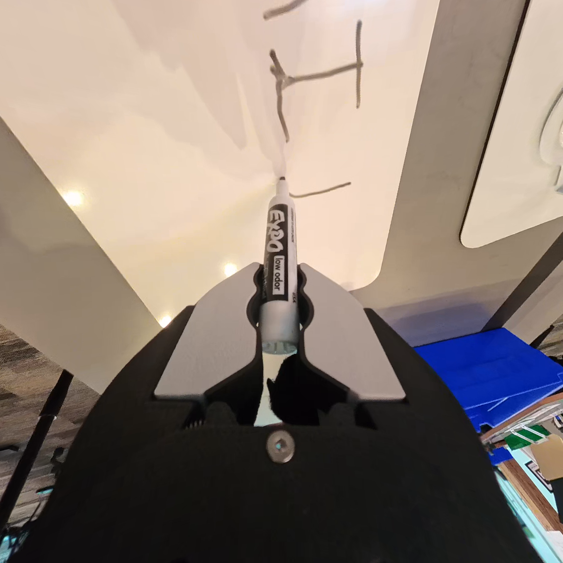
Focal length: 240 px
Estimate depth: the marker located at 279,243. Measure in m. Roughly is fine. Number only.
0.12

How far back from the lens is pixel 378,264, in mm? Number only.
243

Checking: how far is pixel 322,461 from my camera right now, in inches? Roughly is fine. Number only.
2

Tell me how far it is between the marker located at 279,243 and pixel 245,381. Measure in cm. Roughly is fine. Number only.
7

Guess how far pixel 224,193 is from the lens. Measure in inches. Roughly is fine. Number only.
6

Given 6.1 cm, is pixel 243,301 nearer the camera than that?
No

